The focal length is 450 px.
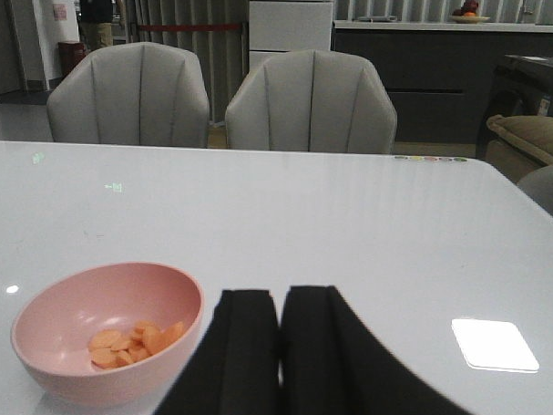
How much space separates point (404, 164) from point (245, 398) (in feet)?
2.67

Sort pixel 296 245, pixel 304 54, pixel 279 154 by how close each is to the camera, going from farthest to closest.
1. pixel 304 54
2. pixel 279 154
3. pixel 296 245

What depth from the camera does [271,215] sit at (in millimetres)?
630

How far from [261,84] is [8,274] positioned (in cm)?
89.0

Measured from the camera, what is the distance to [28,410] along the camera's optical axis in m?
0.32

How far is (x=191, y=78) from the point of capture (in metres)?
1.25

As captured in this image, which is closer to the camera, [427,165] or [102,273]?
[102,273]

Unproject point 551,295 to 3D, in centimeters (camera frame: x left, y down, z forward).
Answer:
(-28.3, 9.0, 47.2)

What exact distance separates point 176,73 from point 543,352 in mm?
1140

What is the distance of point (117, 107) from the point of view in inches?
51.69

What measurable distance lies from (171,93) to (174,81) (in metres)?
0.03

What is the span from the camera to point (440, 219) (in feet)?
2.07

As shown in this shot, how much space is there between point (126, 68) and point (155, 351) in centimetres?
113.7

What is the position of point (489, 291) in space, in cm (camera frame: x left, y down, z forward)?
(-22.1, 8.7, 47.5)

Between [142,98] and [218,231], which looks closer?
[218,231]

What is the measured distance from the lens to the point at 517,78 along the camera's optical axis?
1.70 metres

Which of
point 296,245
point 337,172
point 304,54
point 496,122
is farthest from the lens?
point 496,122

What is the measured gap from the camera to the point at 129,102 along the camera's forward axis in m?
1.32

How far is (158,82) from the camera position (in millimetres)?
1296

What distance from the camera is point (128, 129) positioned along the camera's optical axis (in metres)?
1.33

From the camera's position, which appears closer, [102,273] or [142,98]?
[102,273]

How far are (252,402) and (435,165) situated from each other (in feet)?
2.72

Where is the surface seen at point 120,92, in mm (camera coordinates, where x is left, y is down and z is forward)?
(457, -337, 1308)
